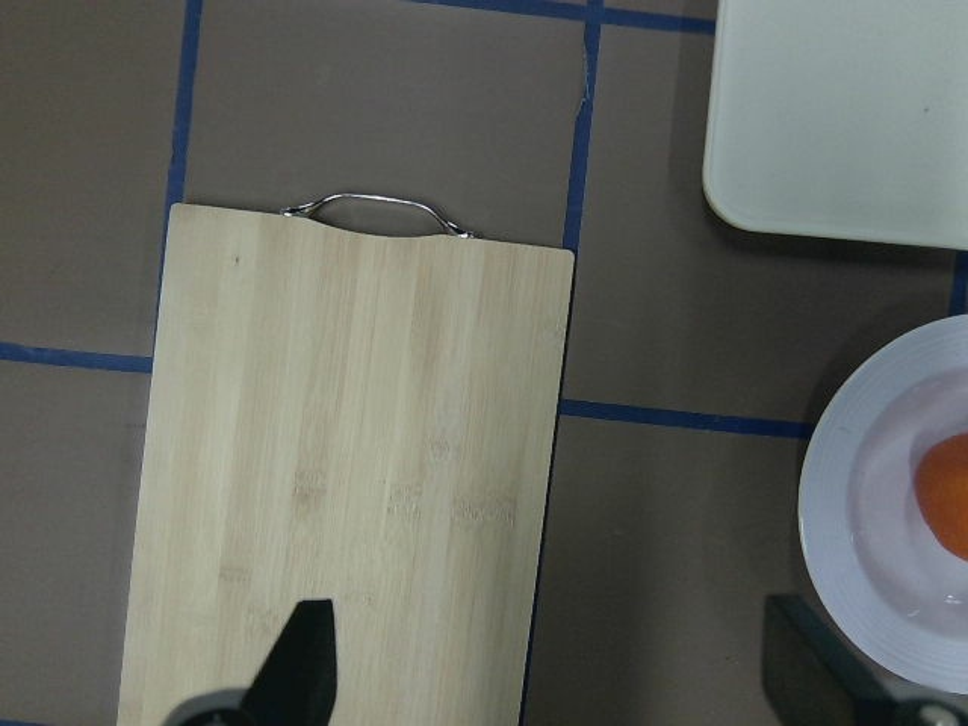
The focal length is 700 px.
Exercise: find the lateral displacement from the fingertips to the round plate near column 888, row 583.
A) left: 8.8 inches
B) right: 8.8 inches
=> B)
aligned with the wooden cutting board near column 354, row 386 within 2 inches?
A) Yes
B) No
=> B)
How far sideways must you move the gripper to be aligned with the metal handle?
A) right: 4.7 inches
B) left: 4.7 inches
=> B)
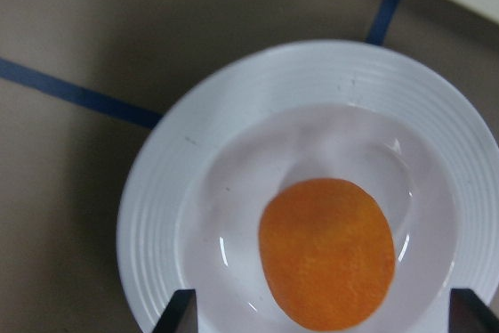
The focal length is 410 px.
Exercise: find the lateral displacement from the fingertips to the round plate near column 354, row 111.
A) left: 1.0 inches
B) right: 1.0 inches
=> B)
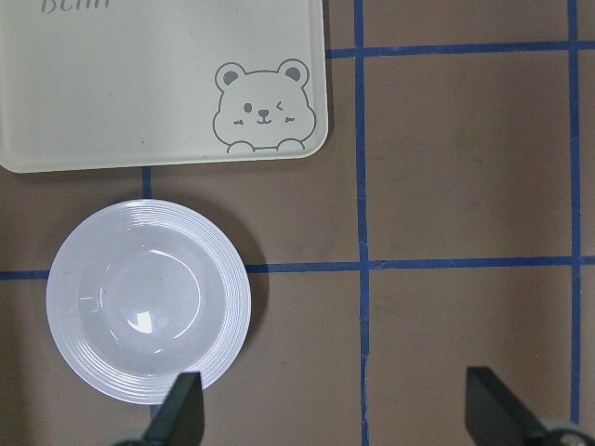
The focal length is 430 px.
Exercise: find the lateral displacement from the fingertips to the tray near column 112, row 83.
A) right: 8.7 inches
B) left: 8.7 inches
=> B)
